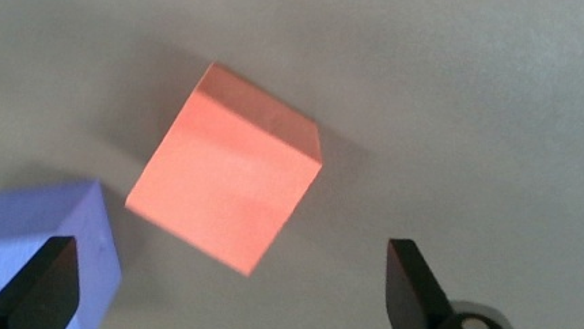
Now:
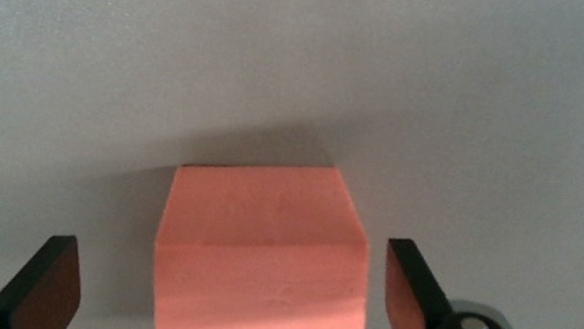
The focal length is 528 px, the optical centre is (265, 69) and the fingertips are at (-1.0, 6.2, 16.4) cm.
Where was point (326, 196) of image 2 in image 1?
[304, 131]
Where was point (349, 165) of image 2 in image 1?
[324, 127]
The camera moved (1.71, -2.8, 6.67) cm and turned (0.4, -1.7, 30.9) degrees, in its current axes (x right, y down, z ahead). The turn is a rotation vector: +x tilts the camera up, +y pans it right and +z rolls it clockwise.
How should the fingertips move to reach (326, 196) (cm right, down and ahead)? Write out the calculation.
In image 1: (304, 131)
Lens distortion: small
With the camera's turn undone = (304, 131) rotated by (-0.4, 1.7, -30.9) degrees = (346, 102)
Parallax in y = 102 - 196 = -94 px
Pixels from centre = 102 - 69 = 33 px
Depth = (focal length * move down - pixels from centre * move ahead) / parallax = (528 * (-2.8) - 33 * 6.67) / (-94) = (-1478.4 - 220.11) / (-94) = -1698.51 / (-94) = 18.1 cm
Right of the camera = (x - centre x) * depth / focal length = (326 - 265) * 18.1 / 528 = 2.1 cm
Down from the camera = (y - centre y) * depth / focal length = (196 - 69) * 18.1 / 528 = 4.4 cm
From the fingertips = (right, down, depth) - fingertips = (2.1, 4.4, 18.1) - (-1.0, 6.2, 16.4) = (3.1, -1.8, 1.7) cm
Would closing now pinch that exact spot? no
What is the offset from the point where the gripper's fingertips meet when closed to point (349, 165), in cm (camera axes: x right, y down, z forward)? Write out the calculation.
In image 1: (324, 127)
Lens distortion: small
With the camera's turn undone = (324, 127) rotated by (-0.4, 1.7, -30.9) degrees = (362, 88)
Parallax in y = 88 - 165 = -77 px
Pixels from centre = 88 - 69 = 19 px
Depth = (focal length * move down - pixels from centre * move ahead) / parallax = (528 * (-2.8) - 19 * 6.67) / (-77) = (-1478.4 - 126.73) / (-77) = -1605.13 / (-77) = 20.8 cm
Right of the camera = (x - centre x) * depth / focal length = (349 - 265) * 20.8 / 528 = 3.3 cm
Down from the camera = (y - centre y) * depth / focal length = (165 - 69) * 20.8 / 528 = 3.8 cm
From the fingertips = (right, down, depth) - fingertips = (3.3, 3.8, 20.8) - (-1.0, 6.2, 16.4) = (4.3, -2.4, 4.4) cm
Would closing now pinch that exact spot? no
